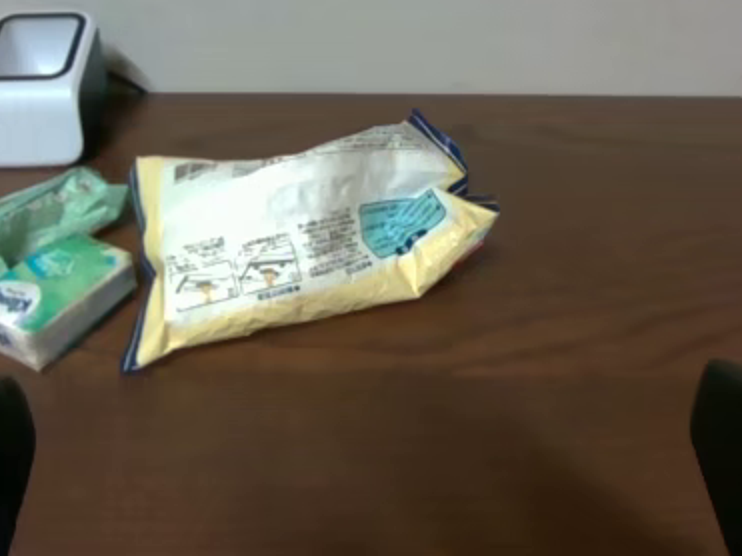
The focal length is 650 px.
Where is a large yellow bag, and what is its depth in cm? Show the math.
Position in the image: (313, 235)
Edge pixels: (144, 262), (466, 179)
Apparent size = √((466 − 144)² + (262 − 179)²) = 333 px
Actual size ≈ 17.9 cm
Depth = focal length × actual size ÷ apparent size = 650 × 17.9 ÷ 333 = 34.9 cm
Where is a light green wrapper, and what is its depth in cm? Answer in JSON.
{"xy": [61, 209], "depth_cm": 39.2}
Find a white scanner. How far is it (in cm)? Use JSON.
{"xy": [33, 89], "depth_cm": 46.3}
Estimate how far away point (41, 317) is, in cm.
30.8
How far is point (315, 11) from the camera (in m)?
0.56
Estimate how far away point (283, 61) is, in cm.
59.0
